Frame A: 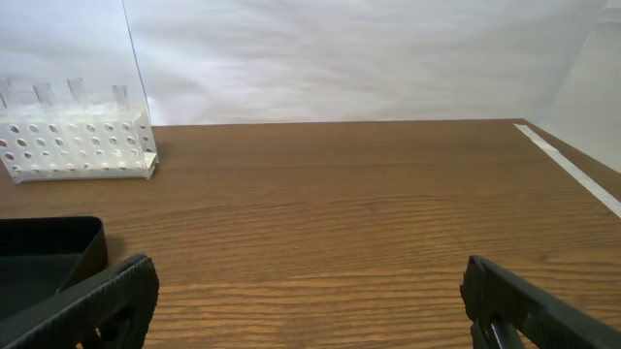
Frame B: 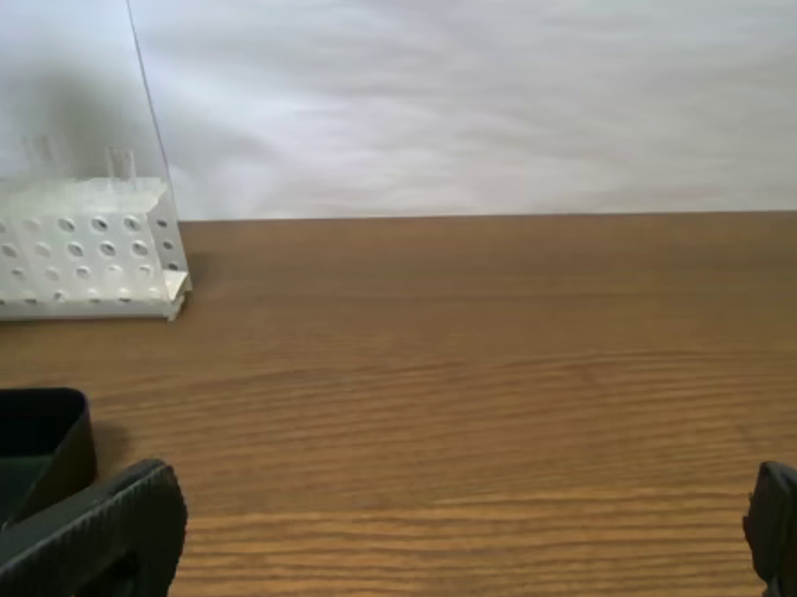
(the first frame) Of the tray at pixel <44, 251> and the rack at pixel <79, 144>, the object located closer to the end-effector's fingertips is the tray.
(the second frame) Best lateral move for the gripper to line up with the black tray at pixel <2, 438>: left.
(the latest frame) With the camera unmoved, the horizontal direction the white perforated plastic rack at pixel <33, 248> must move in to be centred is right.
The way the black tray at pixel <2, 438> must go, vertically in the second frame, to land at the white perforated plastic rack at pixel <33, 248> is up.
